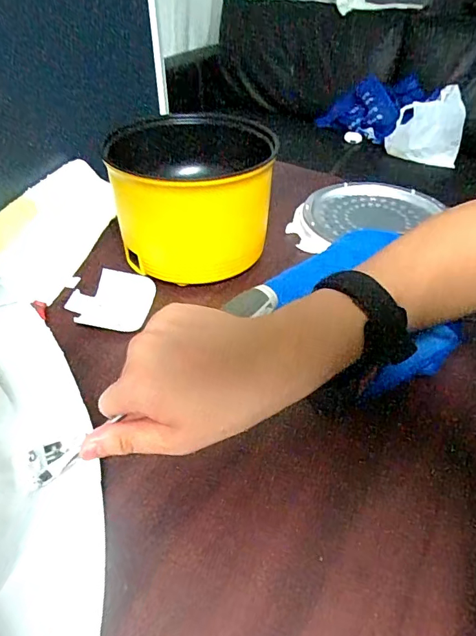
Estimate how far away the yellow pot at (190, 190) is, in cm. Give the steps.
Edge pixels: (103, 161), (275, 161)
Physical span ≈ 19.1 cm
Apparent span = 275 − 103 = 172 px
Focal length ≈ 460 px
Depth = focal length × physical span ÷ apparent span = 460 × 19.1 ÷ 172 = 51.1 cm
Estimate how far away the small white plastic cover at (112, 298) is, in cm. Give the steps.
Edge pixels: (71, 294), (150, 309)
Physical span ≈ 7.9 cm
Apparent span = √((150 − 71)² + (309 − 294)²) = 80 px
Depth = focal length × physical span ÷ apparent span = 460 × 7.9 ÷ 80 = 45.4 cm
